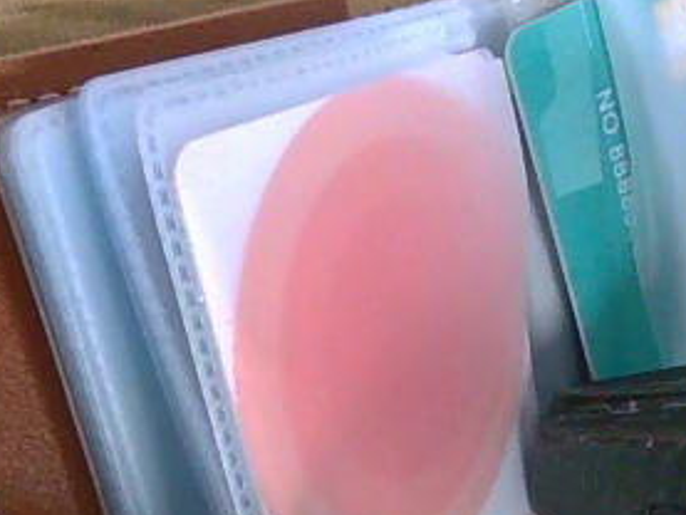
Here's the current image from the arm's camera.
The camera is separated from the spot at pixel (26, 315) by 0.082 m.
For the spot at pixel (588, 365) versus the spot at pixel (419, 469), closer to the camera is the spot at pixel (419, 469).
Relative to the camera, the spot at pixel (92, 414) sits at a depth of 0.081 m.
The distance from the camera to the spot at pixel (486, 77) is 0.114 m.
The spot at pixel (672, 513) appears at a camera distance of 0.116 m.
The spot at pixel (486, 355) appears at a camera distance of 0.115 m.
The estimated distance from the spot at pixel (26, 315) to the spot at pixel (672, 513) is 0.080 m.
